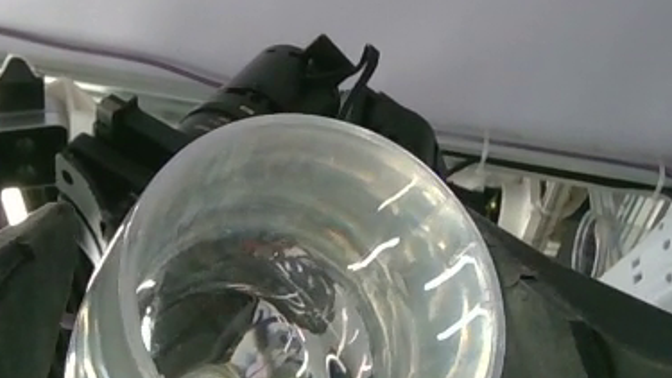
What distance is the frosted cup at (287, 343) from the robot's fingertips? 2.7 centimeters
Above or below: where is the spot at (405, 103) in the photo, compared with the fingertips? above
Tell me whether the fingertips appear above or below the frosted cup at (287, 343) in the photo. above
